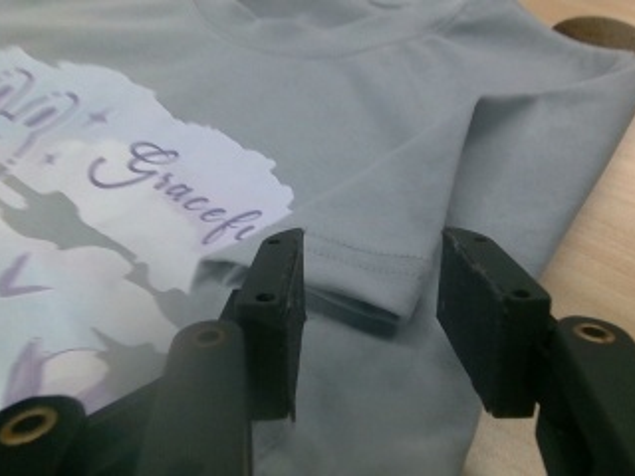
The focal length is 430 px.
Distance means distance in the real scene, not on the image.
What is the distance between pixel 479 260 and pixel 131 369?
0.101 metres

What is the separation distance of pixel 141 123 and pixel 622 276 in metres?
0.188

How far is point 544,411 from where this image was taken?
6.9 cm

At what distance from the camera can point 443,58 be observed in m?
0.194

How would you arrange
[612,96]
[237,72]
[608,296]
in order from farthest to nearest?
1. [237,72]
2. [612,96]
3. [608,296]

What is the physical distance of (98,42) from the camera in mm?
217

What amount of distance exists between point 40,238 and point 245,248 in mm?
72

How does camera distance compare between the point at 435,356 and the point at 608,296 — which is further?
the point at 608,296

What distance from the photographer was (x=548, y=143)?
0.496 feet

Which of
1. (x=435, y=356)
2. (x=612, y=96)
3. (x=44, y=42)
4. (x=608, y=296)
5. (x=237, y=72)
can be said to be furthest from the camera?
(x=44, y=42)

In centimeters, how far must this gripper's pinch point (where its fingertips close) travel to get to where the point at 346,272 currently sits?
0.9

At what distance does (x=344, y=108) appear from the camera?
0.594 ft

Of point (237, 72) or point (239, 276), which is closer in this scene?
point (239, 276)

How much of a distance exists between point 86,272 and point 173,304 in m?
0.033

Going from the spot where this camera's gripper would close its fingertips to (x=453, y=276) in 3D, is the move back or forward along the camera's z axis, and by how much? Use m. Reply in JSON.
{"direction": "back", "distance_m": 0.021}

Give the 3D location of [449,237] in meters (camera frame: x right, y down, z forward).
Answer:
(0.029, 0.000, 0.094)

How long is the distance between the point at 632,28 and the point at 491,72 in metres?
0.078

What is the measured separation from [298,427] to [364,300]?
35 mm

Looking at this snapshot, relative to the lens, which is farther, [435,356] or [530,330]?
[435,356]

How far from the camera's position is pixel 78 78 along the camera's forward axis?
20.3 centimetres

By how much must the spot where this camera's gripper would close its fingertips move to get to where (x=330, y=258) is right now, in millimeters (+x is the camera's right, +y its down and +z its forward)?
(-10, 0, 12)

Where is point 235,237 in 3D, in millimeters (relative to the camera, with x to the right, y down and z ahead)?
(-28, 0, 151)

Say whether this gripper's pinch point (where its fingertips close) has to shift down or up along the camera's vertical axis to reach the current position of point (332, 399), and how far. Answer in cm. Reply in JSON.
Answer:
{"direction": "down", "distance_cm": 3.2}

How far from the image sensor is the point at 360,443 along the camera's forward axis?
9.3cm

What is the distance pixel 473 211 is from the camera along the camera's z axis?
0.449 ft

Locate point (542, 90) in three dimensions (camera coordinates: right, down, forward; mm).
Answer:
(87, -57, 162)

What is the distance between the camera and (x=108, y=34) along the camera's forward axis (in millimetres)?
220
